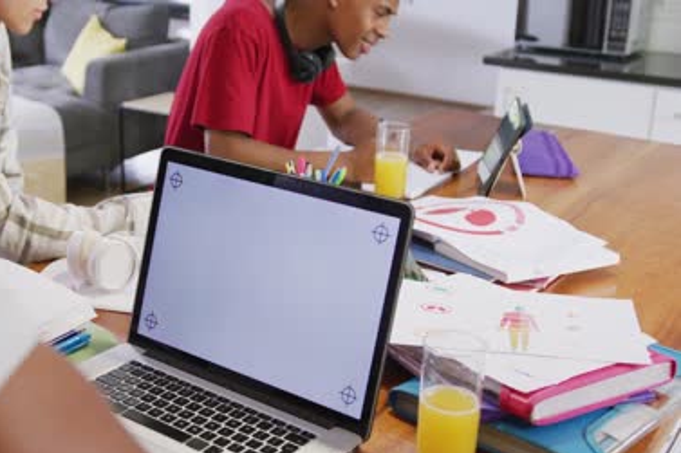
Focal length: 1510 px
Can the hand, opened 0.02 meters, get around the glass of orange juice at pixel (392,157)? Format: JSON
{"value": false}

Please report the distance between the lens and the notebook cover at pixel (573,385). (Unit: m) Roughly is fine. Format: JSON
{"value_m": 1.8}

